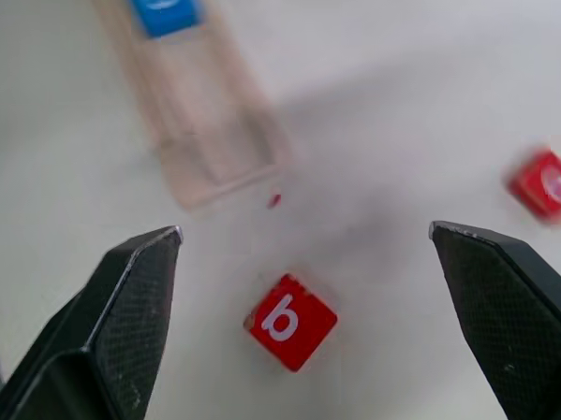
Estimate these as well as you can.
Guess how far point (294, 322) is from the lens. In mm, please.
157 mm
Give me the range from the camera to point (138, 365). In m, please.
0.07 m
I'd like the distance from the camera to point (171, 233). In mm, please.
95 mm
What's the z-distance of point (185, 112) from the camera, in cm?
18 cm
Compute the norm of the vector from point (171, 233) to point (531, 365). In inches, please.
3 in
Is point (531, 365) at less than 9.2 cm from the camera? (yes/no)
yes
